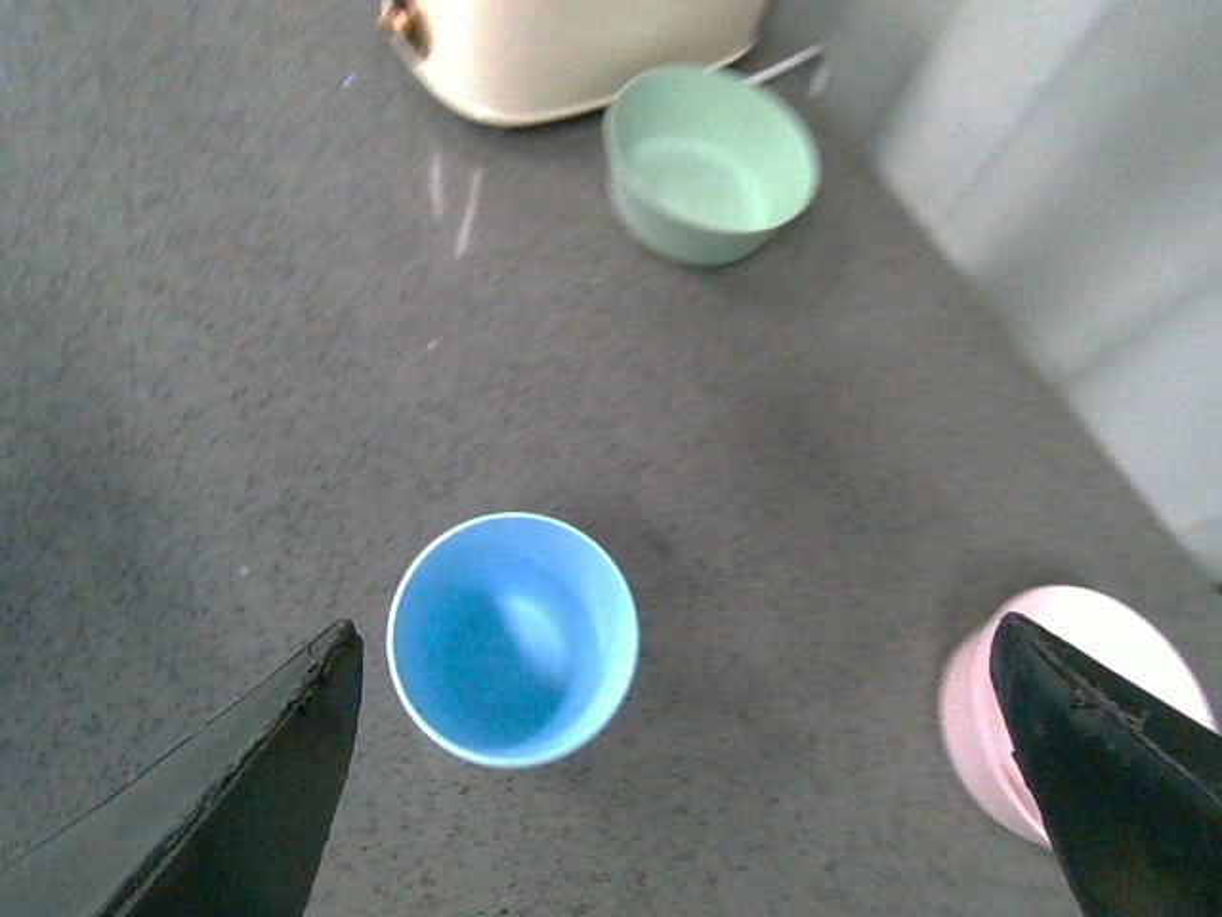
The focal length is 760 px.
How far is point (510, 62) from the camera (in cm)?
41.1
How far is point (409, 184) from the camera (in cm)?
42.1
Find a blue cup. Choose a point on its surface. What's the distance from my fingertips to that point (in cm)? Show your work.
Where the fingertips would meet: at (671, 638), depth ≈ 10.0 cm
Blue cup: at (510, 631), depth ≈ 32.3 cm
Forward = object depth − fingertip depth = 32.3 − 10.0 = 22.3 cm
Right of the fingertips ≈ -5.1 cm
Down from the fingertips ≈ 4.7 cm
Distance = √(forward² + right² + down²) = √(22.3² + (-5.1)² + 4.7²) = 23.4 cm
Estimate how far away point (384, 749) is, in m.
0.299
